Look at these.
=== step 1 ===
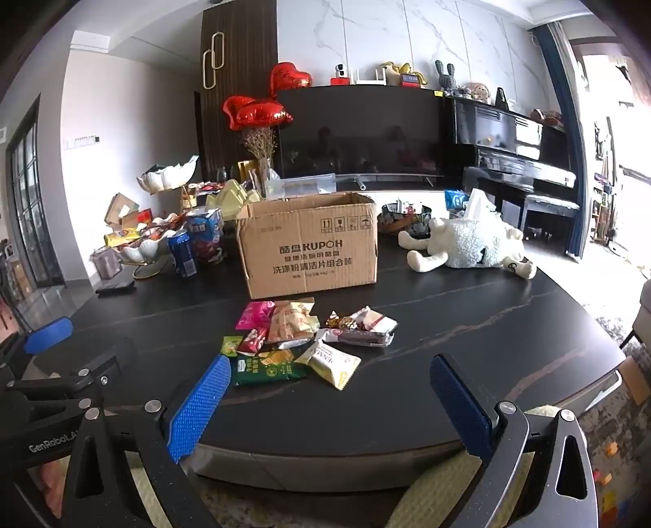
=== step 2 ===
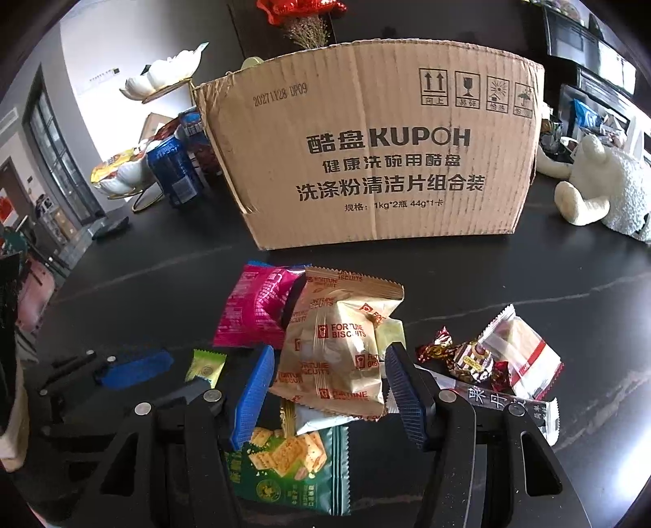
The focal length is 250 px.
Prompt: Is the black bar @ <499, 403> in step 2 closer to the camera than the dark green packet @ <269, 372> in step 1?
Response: Yes.

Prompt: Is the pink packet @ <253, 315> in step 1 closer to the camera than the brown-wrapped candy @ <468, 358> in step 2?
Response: No.

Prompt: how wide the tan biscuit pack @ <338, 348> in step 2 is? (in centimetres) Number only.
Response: 5.2

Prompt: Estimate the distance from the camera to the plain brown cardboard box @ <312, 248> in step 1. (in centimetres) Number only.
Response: 40.9

